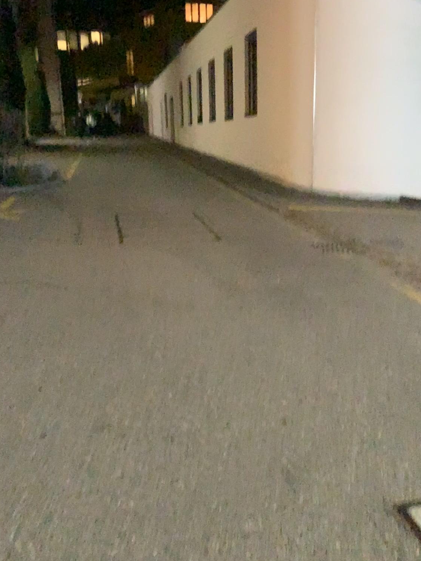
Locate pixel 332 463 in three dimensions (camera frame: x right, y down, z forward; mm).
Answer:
(497, 745, 2433)

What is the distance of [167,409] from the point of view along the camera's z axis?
9.43ft

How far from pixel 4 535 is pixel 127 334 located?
1.96 meters

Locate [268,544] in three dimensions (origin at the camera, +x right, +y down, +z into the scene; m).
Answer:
(0.19, 0.87, 1.96)

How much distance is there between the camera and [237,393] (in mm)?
3058

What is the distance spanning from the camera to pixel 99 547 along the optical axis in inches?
77.0

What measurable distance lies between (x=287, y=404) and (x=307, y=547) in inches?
40.5

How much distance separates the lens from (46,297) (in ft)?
15.4

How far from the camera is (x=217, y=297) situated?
4715 millimetres

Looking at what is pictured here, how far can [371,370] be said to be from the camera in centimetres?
334

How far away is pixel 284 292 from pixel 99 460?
2.70m

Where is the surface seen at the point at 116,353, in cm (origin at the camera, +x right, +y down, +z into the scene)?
(-56, 44, 357)

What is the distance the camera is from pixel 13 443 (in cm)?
258

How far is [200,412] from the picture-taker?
9.34 ft

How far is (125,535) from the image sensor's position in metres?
2.01
